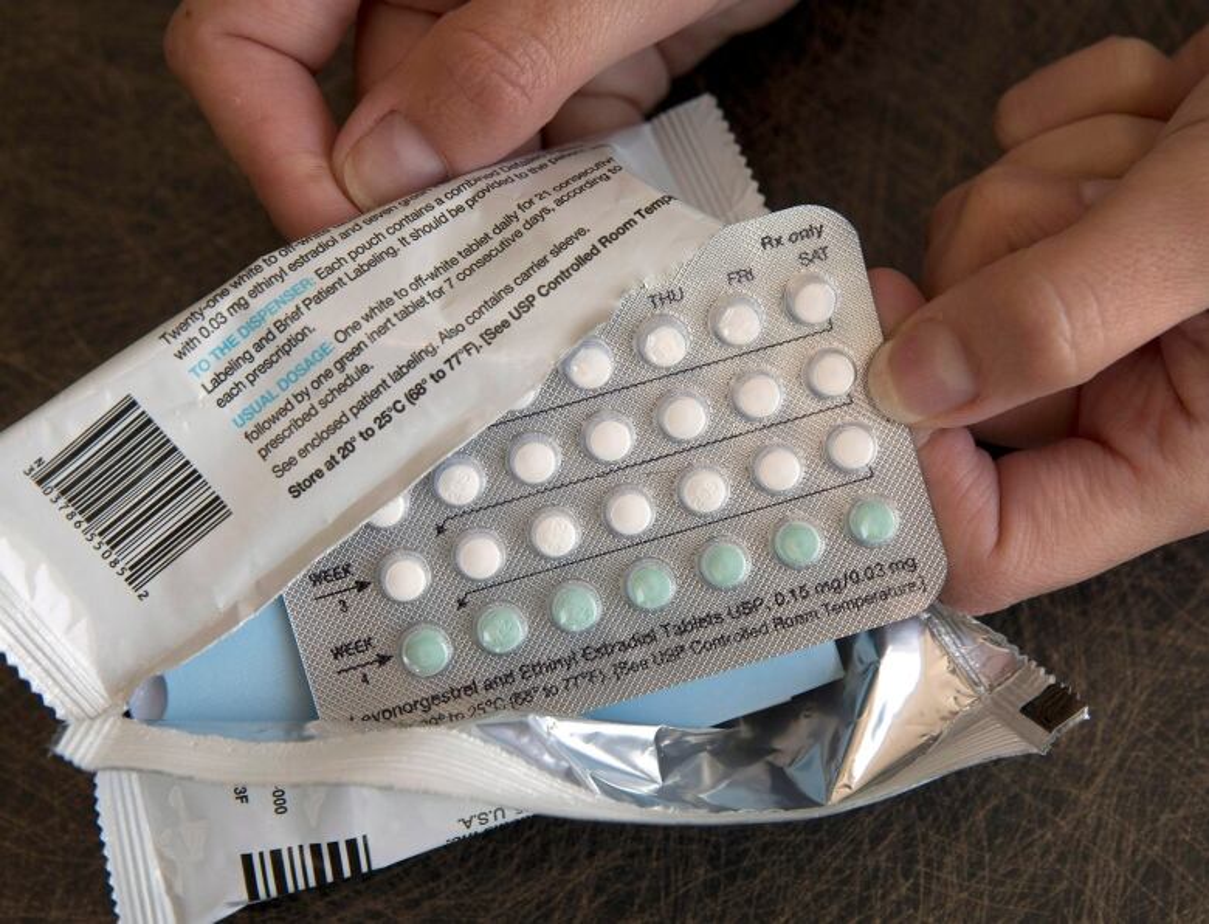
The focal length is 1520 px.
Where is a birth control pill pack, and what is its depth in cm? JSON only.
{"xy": [644, 504], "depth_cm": 22.0}
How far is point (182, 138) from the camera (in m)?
0.274
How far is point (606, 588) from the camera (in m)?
0.221
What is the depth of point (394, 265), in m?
0.214
